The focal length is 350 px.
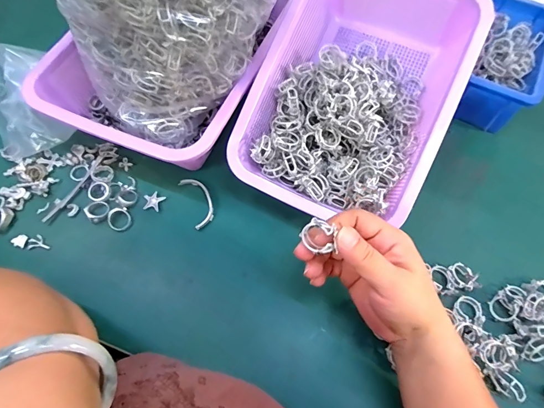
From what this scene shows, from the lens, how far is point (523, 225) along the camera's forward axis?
0.401m

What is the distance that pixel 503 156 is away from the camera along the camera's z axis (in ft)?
1.413

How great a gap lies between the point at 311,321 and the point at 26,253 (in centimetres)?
31.1

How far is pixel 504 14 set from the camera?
0.451m

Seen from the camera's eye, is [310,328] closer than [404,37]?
Yes

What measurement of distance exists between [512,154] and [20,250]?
589 mm

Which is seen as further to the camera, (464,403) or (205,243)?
(205,243)

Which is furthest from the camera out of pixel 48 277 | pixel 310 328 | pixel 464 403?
pixel 48 277

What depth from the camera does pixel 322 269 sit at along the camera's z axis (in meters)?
0.286

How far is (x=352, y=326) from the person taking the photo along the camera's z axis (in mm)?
341

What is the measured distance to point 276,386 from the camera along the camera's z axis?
12.67 inches

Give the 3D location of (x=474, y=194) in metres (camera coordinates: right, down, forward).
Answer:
(0.250, -0.011, 0.417)

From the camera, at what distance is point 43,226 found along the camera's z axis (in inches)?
15.27

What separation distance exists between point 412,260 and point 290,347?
15.2 centimetres

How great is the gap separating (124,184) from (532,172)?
1.634 feet

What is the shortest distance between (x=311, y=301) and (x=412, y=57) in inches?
11.91

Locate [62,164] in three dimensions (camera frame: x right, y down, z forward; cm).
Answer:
(-25.1, -4.8, 42.3)

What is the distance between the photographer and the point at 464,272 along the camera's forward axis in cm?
35.5

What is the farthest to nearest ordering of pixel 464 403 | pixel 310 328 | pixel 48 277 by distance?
pixel 48 277 → pixel 310 328 → pixel 464 403

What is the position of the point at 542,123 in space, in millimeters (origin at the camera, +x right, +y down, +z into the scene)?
(355, -106, 442)

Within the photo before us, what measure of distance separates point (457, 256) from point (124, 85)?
39.8cm

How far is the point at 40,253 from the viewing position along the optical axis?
0.382 meters
